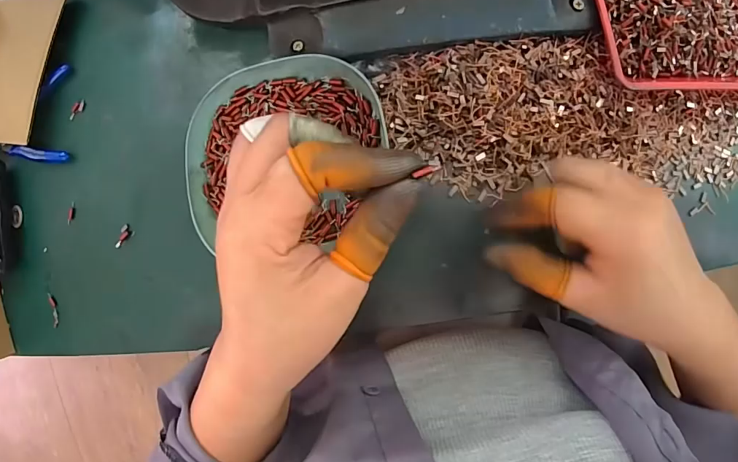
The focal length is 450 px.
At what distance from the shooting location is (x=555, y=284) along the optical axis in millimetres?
210

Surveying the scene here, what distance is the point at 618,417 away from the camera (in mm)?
182

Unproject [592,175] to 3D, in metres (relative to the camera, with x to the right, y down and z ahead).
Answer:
(0.108, -0.028, 0.199)

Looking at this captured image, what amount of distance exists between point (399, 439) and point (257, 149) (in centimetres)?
16.1

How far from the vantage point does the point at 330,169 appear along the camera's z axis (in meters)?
0.167

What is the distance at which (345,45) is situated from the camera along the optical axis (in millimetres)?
274

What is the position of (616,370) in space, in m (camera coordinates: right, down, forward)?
(0.135, 0.077, 0.211)

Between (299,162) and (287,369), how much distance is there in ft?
0.310

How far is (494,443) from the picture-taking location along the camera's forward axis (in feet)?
0.641

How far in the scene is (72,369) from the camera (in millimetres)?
1148

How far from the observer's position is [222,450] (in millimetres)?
229

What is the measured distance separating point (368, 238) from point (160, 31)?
10.24 inches

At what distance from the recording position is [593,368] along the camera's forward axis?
218 millimetres

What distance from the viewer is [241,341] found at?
188 mm

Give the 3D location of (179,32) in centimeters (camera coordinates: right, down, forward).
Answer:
(-14.9, -15.3, 30.2)
